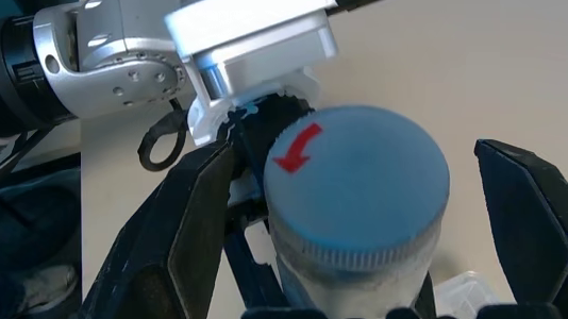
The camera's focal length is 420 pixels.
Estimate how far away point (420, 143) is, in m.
0.13
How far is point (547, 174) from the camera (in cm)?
9.6
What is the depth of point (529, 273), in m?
0.09
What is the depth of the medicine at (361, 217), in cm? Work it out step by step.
Physical size: about 4.7 cm
Edge pixels: (269, 217), (440, 217)
Size in the image = 440 - 269 = 171 px
Depth = focal length * physical size / size in the image = 420 * 4.7 / 171 = 11.5 cm
